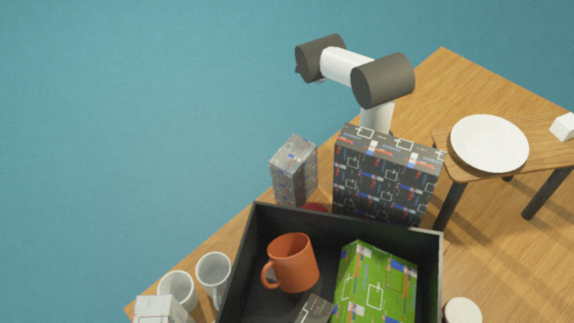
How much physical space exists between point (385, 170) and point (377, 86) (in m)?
0.154

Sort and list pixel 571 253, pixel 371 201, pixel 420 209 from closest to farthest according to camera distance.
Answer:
pixel 420 209
pixel 371 201
pixel 571 253

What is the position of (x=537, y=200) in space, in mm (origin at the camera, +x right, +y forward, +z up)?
(553, 935, -87)

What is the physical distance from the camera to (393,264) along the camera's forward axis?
869mm

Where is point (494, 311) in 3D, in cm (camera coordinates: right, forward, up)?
(43.4, 88.2, -31.3)

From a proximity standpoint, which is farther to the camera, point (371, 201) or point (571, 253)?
point (571, 253)

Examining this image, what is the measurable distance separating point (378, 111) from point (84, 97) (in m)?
2.121

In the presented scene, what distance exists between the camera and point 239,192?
6.523ft

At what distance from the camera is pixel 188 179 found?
2.053 meters

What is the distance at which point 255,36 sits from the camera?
266.2cm

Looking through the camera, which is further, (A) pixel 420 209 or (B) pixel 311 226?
(B) pixel 311 226

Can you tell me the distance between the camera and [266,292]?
36.80 inches

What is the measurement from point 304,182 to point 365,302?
1.014 feet

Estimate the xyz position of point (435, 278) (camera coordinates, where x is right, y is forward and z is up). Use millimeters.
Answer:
(276, 782, -216)

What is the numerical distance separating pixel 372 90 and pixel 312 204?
330 mm

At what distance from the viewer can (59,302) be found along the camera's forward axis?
5.691 ft

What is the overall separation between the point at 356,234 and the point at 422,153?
23.4cm

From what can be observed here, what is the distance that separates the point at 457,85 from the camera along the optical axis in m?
1.267

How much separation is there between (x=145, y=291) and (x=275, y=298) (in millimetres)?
296

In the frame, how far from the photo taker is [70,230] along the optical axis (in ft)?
6.335

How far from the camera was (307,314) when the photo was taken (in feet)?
2.693

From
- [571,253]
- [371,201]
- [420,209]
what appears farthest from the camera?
[571,253]
